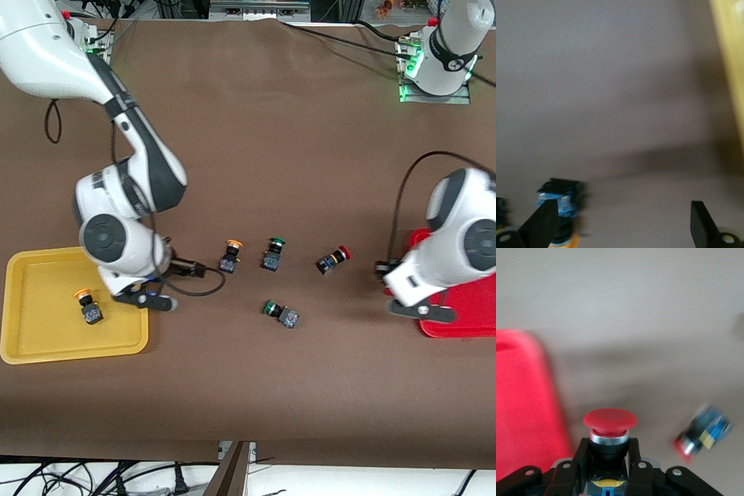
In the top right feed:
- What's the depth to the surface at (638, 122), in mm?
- 217 millimetres
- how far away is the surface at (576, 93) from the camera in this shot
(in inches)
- 8.7 inches
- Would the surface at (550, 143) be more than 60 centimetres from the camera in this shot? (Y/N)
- N
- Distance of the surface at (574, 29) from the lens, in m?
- 0.203 metres
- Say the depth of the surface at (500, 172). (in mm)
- 266 millimetres
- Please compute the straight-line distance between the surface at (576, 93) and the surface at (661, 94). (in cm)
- 8.0 centimetres
